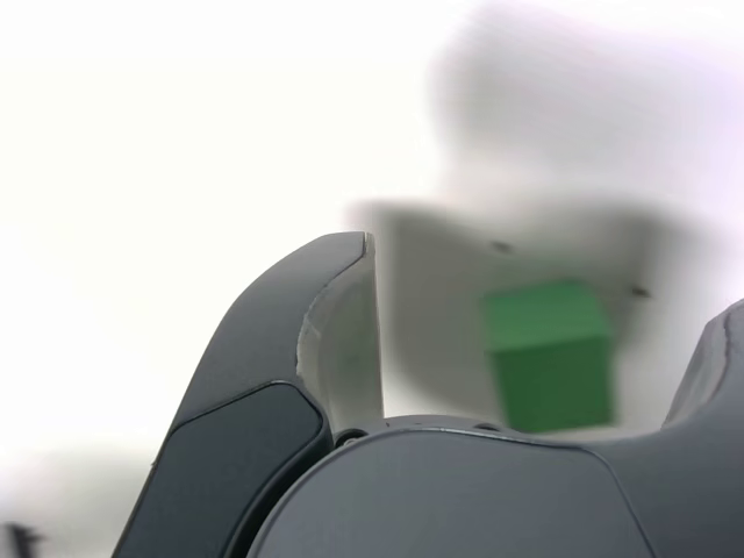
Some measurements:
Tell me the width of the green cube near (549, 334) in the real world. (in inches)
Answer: 1.6 inches
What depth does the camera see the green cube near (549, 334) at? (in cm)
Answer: 16.3 centimetres
